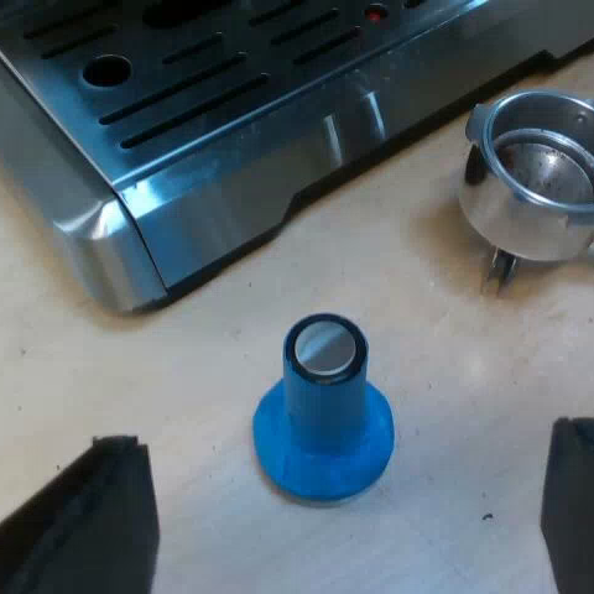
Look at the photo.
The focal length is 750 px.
direction to move the blue tamper at x=324, y=430 to reach the espresso machine at x=165, y=130, left or right: left
Vertical direction of the blue tamper at x=324, y=430 from the espresso machine at x=165, y=130 in the frame: down
